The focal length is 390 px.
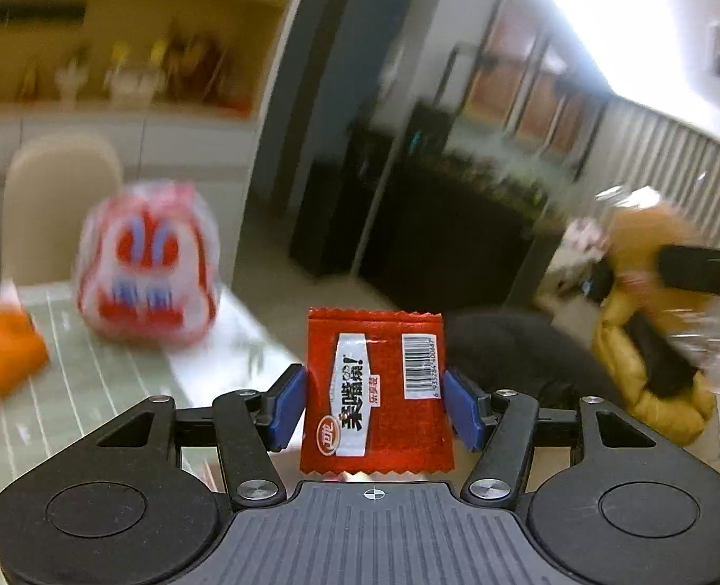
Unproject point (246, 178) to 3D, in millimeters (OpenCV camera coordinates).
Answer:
(-428, -425, 1403)

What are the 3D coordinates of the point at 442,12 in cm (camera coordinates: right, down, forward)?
(48.4, -167.9, 189.2)

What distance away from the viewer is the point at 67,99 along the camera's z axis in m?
0.95

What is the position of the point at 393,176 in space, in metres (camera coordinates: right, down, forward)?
(0.203, -0.702, 2.310)

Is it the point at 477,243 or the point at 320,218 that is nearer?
the point at 477,243

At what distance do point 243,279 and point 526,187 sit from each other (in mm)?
1658

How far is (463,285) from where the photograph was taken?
212.6 centimetres

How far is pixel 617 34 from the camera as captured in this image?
2505 mm

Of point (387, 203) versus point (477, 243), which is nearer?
point (477, 243)

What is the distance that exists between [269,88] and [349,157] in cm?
115.4

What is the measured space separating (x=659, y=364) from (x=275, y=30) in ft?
7.04

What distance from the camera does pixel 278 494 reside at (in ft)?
0.20

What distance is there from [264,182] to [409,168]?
1632mm

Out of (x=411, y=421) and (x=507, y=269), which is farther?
(x=507, y=269)

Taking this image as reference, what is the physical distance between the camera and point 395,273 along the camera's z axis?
2.46 meters

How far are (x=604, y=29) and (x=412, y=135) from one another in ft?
8.43

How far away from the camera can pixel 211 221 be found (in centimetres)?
50.2

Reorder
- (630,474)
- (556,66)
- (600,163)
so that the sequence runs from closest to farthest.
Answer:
(630,474)
(556,66)
(600,163)

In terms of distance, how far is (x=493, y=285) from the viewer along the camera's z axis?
1989mm

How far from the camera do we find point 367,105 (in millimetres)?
2405

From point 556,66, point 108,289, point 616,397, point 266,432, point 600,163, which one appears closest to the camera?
point 266,432

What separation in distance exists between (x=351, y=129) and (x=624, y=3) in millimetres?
2759

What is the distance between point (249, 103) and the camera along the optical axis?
4.227 ft
